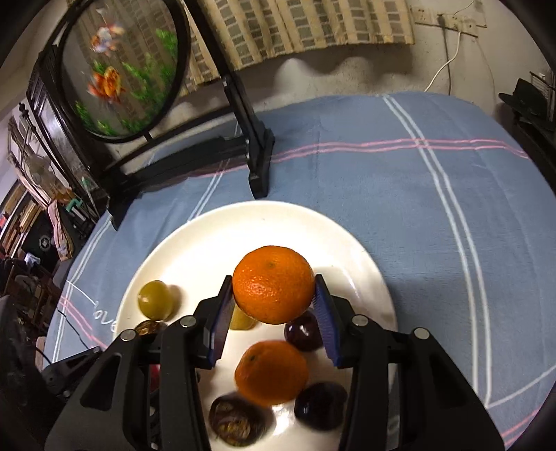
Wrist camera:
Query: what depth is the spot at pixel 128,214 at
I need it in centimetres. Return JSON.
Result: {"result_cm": 37.4}
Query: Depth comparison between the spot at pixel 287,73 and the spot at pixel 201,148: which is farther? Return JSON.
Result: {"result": "spot at pixel 287,73"}
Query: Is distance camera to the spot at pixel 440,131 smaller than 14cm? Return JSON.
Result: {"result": false}
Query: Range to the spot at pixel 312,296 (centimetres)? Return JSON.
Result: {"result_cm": 11.1}
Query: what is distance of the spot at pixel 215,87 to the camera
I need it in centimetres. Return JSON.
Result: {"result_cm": 78.9}
